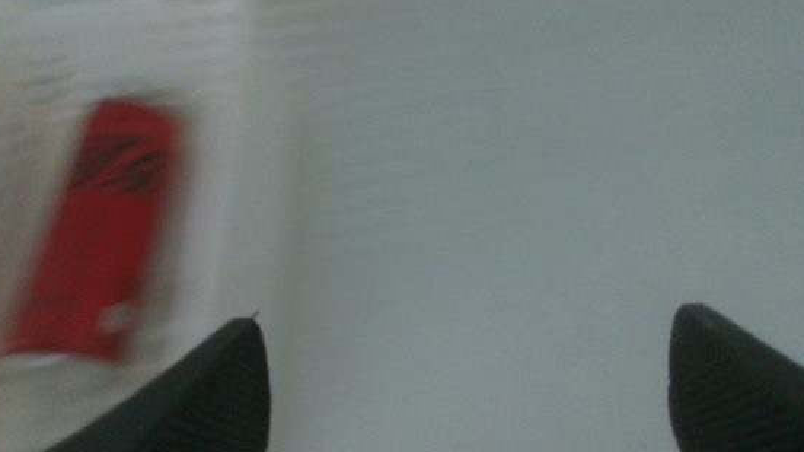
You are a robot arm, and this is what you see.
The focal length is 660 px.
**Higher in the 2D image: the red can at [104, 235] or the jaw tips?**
the red can at [104, 235]

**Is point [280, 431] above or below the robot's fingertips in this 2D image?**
below

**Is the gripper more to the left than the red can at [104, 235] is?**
no

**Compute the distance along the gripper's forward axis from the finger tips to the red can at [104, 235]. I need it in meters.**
0.218m

